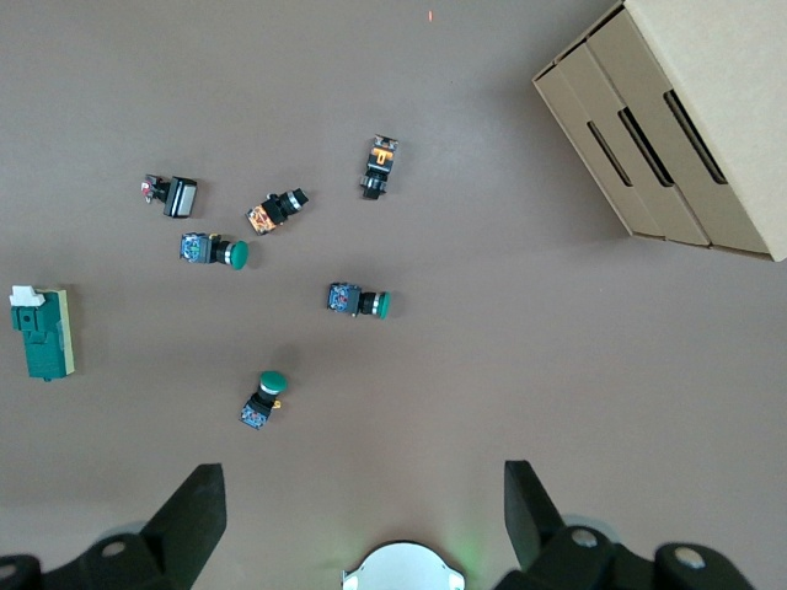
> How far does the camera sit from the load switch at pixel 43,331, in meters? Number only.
0.619
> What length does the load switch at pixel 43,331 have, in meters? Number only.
0.125
